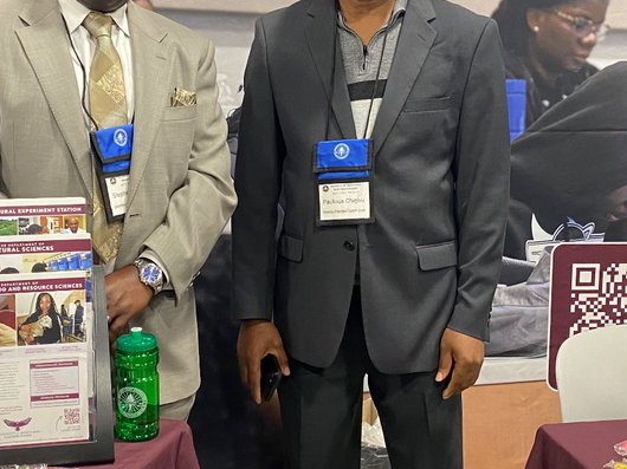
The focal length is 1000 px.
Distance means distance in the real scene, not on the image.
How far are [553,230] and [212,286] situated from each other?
1.05m

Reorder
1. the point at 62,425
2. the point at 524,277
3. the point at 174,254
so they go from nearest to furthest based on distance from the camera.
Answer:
the point at 62,425
the point at 174,254
the point at 524,277

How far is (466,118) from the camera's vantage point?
215cm

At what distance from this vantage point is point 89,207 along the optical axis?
196cm

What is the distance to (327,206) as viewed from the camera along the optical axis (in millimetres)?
2126

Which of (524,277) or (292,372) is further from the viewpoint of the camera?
(524,277)

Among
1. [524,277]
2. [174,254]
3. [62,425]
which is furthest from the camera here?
[524,277]

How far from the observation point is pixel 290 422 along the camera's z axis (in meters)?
2.32

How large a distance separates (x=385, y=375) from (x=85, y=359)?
0.87 m

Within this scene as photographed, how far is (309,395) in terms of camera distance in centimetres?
227

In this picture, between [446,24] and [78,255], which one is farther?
[446,24]

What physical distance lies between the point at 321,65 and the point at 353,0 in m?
0.17

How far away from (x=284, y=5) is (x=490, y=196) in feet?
3.56

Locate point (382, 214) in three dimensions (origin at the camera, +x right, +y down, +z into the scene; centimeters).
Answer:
(15, -4, 215)

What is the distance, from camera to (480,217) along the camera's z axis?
2.17 m

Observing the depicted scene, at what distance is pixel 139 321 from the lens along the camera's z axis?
79.9 inches

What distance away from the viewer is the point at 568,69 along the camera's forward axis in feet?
9.88

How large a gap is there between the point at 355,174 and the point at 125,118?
49 centimetres

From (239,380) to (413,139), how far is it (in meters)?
1.32

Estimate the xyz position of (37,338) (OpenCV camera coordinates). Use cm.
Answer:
(-43, 16, 156)

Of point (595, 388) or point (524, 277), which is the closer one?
point (595, 388)

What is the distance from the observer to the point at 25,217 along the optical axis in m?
1.58

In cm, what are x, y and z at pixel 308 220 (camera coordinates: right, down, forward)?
(-1, -3, 218)
